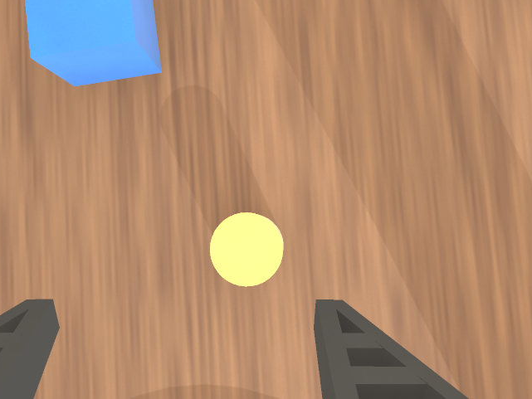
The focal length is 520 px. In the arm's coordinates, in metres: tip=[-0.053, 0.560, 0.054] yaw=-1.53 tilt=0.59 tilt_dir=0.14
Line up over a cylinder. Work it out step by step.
Cylinder: pixel (246, 249)
Spot straight below the gripper: (242, 263)
Gap right in the picture ≈ 0.002 m
Gap up in the picture ≈ 0.005 m
Picture right, in the arm's axes = (cos(yaw), sin(yaw)) = (cos(-1.53), sin(-1.53)) = (0.041, -0.999)
Picture up, in the arm's axes = (-sin(yaw), cos(yaw)) = (0.999, 0.041)
Move = gap right × picture right + gap up × picture up = 0.002 × (0.041, -0.999) + 0.005 × (0.999, 0.041) = (0.005, -0.002) m
Target = tip + move = (-0.053, 0.560) + (0.005, -0.002) = (-0.048, 0.558) m
Distance to move = √(0.005² + (-0.002)²) = 0.005 m
Lined up already (within 0.02 m)? 0.005 < 0.02, so yes
